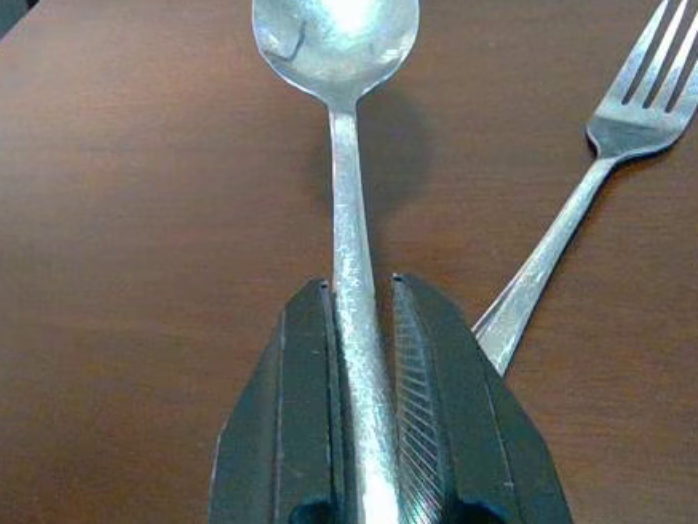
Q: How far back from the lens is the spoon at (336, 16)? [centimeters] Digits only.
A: 14.6
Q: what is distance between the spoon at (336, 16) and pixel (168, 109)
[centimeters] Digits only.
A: 10.8
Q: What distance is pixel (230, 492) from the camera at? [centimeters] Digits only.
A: 6.9
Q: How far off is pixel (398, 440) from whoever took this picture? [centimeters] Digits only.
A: 8.8
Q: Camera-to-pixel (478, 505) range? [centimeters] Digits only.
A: 6.8
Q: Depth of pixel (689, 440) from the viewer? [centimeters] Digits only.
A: 12.1
